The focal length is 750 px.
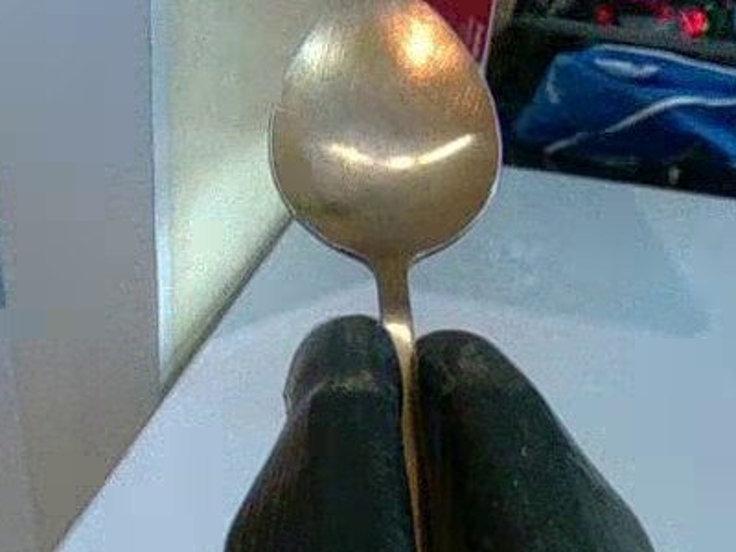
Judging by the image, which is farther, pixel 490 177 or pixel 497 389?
pixel 490 177

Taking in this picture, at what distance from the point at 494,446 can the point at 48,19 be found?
1.030 ft

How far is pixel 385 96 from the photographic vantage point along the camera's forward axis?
5.05 inches

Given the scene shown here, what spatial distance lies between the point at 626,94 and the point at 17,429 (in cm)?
73.5

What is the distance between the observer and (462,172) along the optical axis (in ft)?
0.42

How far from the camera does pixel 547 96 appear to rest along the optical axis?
921 millimetres

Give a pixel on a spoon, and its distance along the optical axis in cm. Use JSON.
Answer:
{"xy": [387, 126], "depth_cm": 12.7}

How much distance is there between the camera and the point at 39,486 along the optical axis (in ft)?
1.46

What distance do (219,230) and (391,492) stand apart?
1.285 feet

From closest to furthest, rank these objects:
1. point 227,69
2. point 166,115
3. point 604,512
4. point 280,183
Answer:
1. point 604,512
2. point 280,183
3. point 166,115
4. point 227,69

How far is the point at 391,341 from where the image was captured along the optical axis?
0.10 meters

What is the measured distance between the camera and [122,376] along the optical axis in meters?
0.39

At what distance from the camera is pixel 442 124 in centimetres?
12.8

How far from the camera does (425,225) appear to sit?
4.95 inches

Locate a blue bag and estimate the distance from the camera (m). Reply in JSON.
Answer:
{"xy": [657, 92], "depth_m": 0.871}

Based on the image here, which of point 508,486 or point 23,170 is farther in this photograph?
point 23,170

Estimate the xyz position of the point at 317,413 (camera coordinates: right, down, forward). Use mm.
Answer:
(-5, 14, 73)

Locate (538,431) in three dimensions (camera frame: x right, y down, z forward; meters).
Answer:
(0.016, 0.015, 0.071)

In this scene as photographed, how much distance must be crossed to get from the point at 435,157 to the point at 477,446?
0.222 ft
